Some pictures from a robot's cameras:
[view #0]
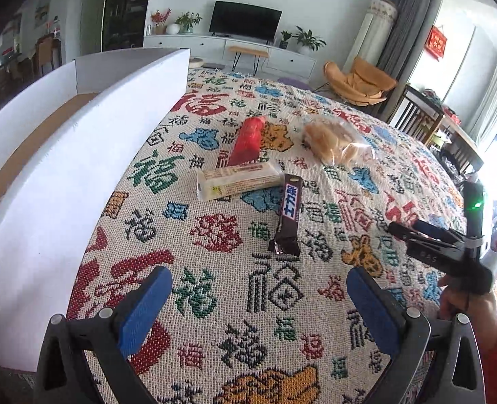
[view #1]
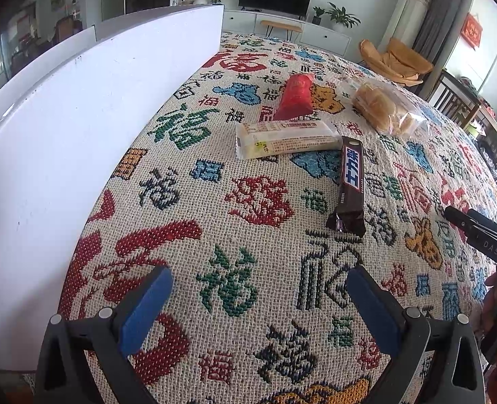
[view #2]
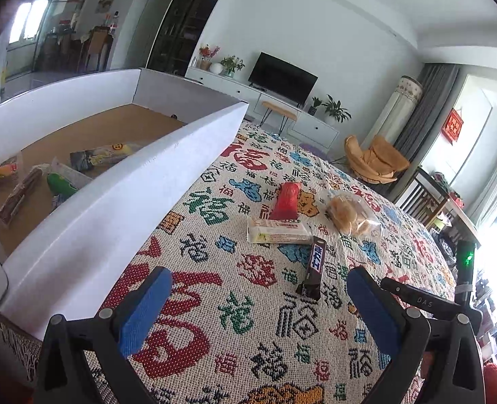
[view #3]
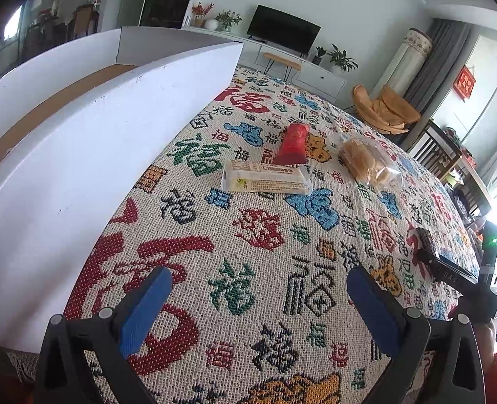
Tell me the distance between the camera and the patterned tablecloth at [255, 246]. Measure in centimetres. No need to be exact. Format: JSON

{"answer_cm": 18}

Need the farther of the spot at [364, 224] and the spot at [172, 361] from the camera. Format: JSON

{"answer": "spot at [364, 224]"}

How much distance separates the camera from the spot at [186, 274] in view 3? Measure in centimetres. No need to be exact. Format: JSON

{"answer_cm": 14}

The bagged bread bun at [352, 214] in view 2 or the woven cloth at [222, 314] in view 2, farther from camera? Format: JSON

{"answer": "bagged bread bun"}

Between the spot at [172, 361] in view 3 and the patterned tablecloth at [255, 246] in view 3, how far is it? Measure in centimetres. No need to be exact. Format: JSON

{"answer_cm": 11}

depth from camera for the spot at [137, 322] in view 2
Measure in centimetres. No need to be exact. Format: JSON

{"answer_cm": 7}

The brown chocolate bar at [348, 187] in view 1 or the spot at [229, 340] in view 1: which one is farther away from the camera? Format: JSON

{"answer": "brown chocolate bar at [348, 187] in view 1"}

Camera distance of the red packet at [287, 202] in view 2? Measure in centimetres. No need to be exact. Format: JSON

{"answer_cm": 32}

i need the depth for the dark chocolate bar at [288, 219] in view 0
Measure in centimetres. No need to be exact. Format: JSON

{"answer_cm": 20}

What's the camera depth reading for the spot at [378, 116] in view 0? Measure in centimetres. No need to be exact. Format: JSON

{"answer_cm": 211}

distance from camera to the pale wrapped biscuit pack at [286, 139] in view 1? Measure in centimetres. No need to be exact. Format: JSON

{"answer_cm": 17}

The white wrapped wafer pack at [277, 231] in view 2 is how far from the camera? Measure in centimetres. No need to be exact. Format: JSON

{"answer_cm": 27}

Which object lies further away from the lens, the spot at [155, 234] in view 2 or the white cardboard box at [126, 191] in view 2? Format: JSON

{"answer": "spot at [155, 234] in view 2"}

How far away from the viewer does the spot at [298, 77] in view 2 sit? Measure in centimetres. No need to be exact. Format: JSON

{"answer_cm": 248}

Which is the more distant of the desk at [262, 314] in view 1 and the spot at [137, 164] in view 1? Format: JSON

{"answer": "spot at [137, 164] in view 1"}

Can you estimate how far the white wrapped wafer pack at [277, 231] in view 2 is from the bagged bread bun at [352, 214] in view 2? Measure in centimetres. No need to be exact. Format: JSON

{"answer_cm": 16}

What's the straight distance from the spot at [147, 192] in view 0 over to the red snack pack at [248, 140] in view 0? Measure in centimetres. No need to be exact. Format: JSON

{"answer_cm": 14}

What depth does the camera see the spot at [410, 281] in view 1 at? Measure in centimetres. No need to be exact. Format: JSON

{"answer_cm": 12}

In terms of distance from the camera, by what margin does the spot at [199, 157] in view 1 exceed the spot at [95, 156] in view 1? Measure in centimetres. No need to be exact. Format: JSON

{"answer_cm": 5}

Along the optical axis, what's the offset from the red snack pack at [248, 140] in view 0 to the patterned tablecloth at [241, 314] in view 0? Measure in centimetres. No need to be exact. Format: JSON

{"answer_cm": -11}

